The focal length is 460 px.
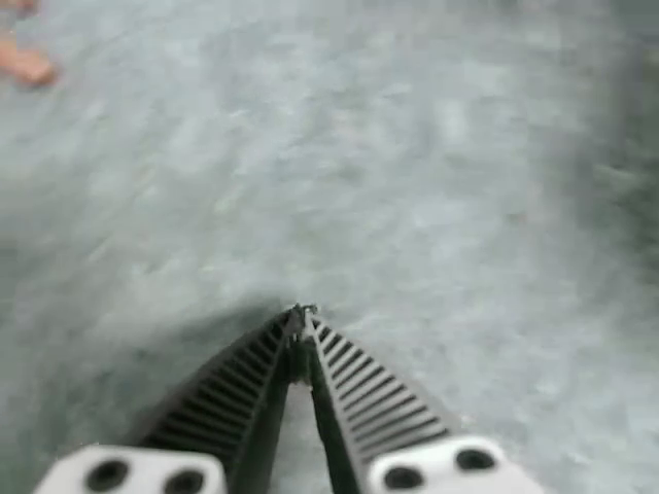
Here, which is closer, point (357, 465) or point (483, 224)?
point (357, 465)

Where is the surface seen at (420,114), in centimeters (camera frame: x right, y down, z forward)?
(2.6, -3.8, 13.4)

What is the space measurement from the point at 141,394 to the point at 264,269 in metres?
0.052

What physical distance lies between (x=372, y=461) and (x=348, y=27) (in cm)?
11.8

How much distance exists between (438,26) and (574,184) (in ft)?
0.195

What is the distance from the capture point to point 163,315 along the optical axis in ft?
0.457

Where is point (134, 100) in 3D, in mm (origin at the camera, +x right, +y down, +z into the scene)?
(-60, -45, 145)

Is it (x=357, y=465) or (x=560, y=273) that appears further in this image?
(x=560, y=273)

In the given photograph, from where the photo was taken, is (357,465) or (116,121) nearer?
(357,465)

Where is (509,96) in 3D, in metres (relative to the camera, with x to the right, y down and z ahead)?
(0.051, -0.042, 0.131)

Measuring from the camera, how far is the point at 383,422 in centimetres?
8.5

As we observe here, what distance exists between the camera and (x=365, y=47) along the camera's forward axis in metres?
0.138

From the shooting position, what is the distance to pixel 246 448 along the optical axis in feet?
0.271

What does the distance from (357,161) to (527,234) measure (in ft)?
0.170

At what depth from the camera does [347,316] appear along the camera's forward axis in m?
0.134

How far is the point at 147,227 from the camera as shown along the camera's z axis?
142 millimetres

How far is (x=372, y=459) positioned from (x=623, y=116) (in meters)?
0.114

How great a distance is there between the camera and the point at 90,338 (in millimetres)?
141

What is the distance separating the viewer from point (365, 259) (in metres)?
0.134

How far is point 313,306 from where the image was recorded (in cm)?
13.2

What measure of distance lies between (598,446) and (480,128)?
3.61 inches
